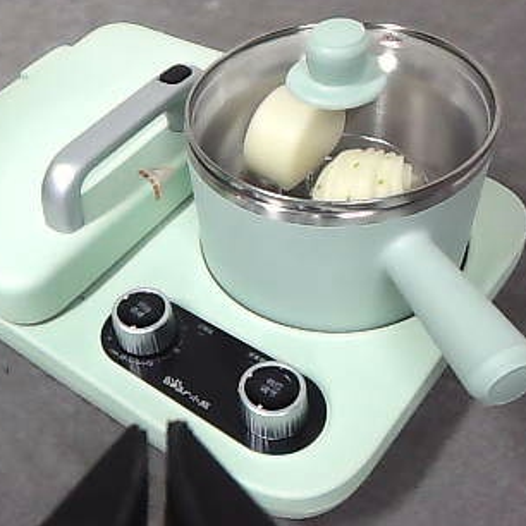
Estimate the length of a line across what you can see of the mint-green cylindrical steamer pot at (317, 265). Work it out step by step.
Real size ≈ 14.2 cm
Edge pixels: (201, 245), (476, 203)
Apparent size = √((476 - 201)² + (245 - 203)²) = 278 px
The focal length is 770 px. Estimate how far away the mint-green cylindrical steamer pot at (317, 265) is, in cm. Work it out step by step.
Depth = focal length · real size / apparent size = 770 · 14.2 / 278 = 39.3 cm
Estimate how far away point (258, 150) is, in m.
0.451
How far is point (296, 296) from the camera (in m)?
0.397
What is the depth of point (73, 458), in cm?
44.3
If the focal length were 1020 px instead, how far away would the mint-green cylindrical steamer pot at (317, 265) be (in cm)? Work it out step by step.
Depth = focal length · real size / apparent size = 1020 · 14.2 / 278 = 52.1 cm
